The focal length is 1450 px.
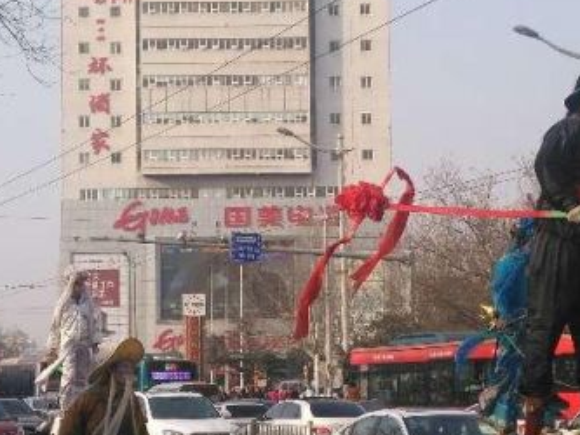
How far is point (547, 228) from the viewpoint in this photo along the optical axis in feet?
24.7

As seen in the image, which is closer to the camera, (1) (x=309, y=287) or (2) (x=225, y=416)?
(1) (x=309, y=287)

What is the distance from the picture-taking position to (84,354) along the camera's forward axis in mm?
16062

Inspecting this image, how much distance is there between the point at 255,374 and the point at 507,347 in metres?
64.7

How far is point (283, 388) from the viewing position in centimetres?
6231

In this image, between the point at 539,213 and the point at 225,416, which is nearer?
the point at 539,213

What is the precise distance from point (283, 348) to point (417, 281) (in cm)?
2980

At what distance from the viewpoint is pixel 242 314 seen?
7902cm

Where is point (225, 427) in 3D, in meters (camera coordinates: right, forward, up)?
(-1.25, 28.11, -4.09)

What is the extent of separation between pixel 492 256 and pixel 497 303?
108 feet

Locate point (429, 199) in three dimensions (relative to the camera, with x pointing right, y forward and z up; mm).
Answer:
(4517, 47160, 587)

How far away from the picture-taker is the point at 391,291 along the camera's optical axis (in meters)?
63.5

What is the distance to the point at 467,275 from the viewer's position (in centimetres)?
4506

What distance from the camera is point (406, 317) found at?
2222 inches

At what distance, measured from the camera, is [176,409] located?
2882 cm

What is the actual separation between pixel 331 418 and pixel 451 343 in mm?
6012

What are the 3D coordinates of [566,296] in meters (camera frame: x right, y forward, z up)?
(1.42, 7.45, -0.41)

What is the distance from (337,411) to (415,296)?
77.5ft

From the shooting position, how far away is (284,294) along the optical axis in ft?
237

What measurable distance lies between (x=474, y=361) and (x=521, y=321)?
21.7 metres
